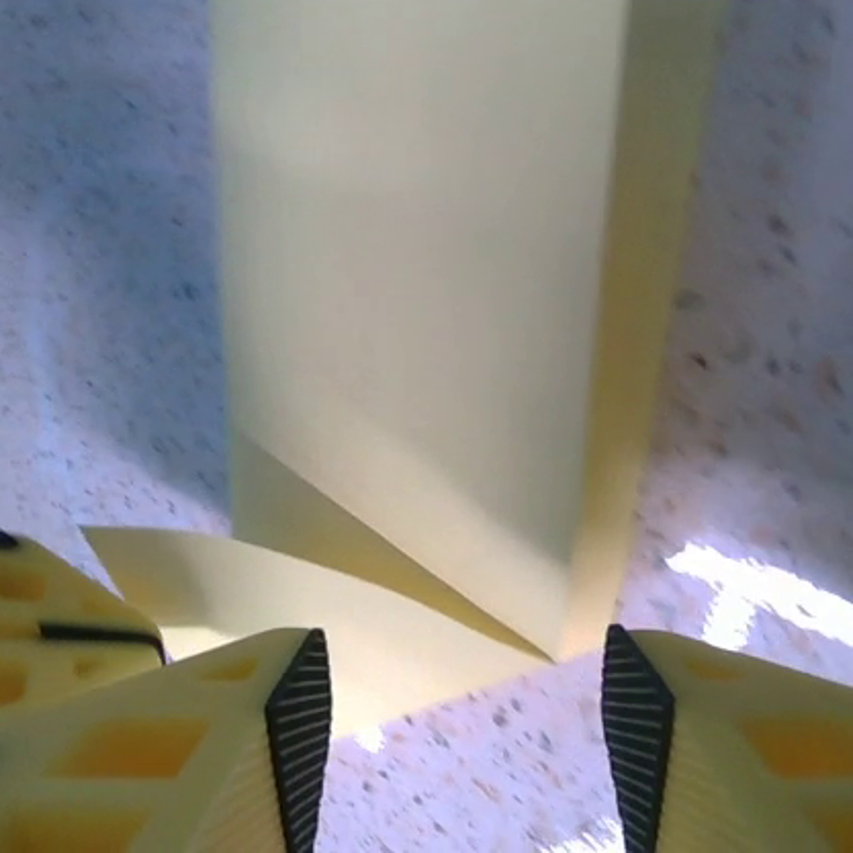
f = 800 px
**Question:** From the wrist cam's point of view, where is the paper at (463,91) relative to the gripper's aim, horizontally and vertically?
**Answer:** About 0.0 cm to the left and 5.7 cm up.

**Question:** how far is the paper at (463,91) in front of gripper along the direction its pointing
**Answer:** I'd say 5.5 cm.

